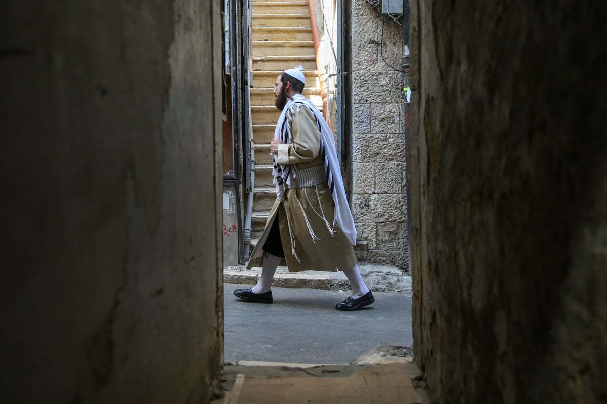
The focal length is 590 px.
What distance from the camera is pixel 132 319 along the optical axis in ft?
4.17

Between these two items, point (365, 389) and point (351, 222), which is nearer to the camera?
point (365, 389)

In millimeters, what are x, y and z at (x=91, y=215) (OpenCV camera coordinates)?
(-383, 24, 1065)

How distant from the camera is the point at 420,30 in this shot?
7.72ft

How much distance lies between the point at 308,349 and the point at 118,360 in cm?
228

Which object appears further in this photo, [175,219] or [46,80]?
[175,219]

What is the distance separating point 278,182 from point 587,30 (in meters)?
3.78

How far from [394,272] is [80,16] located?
198 inches

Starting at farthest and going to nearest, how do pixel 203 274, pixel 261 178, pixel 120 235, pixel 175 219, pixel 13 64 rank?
pixel 261 178, pixel 203 274, pixel 175 219, pixel 120 235, pixel 13 64

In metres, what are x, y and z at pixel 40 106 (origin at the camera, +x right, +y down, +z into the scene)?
(-0.40, -0.15, 0.90)

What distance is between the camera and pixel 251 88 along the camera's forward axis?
364 inches

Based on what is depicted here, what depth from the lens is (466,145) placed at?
156 centimetres

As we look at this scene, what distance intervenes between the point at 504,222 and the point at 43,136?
922 millimetres

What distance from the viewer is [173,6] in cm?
158

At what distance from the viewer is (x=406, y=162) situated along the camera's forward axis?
19.1 feet

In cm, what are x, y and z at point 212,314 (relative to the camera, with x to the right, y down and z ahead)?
(-33, 41, 214)

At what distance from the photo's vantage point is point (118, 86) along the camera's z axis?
3.86ft

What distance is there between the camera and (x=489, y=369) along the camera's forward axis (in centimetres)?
139

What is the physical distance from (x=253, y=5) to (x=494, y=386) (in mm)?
11750

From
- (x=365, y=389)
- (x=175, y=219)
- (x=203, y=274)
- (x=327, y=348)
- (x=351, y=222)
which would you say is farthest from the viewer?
(x=351, y=222)

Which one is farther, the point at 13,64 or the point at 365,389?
the point at 365,389

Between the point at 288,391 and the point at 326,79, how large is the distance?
647 centimetres

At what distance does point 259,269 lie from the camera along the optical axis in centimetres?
598
